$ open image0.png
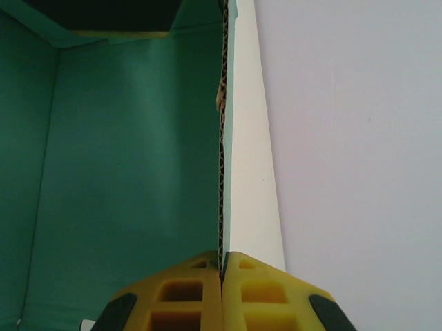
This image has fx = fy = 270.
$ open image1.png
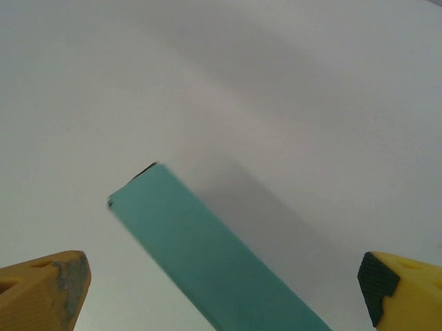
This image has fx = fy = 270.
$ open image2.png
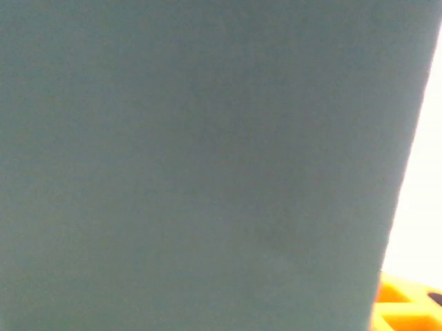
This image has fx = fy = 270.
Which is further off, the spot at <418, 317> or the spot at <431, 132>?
spot at <431, 132>
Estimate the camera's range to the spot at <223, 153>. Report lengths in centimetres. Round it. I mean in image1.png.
30
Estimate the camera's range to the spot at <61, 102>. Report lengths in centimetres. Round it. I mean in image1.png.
32
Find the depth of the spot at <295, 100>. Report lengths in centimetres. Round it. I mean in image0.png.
49
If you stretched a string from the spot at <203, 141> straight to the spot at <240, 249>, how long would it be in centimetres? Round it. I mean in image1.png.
17
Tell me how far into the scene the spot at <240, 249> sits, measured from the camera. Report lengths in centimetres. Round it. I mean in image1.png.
16
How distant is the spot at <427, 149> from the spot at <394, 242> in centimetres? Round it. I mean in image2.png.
13
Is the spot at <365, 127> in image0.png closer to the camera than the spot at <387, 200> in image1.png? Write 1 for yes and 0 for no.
0
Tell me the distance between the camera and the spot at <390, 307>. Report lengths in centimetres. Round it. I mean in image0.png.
54
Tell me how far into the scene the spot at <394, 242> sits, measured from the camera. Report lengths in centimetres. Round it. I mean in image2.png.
35
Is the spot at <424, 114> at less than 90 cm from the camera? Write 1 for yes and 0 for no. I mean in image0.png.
1
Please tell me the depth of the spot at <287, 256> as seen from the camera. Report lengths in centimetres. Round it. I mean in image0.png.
60
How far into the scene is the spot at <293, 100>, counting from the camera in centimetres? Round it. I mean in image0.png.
49
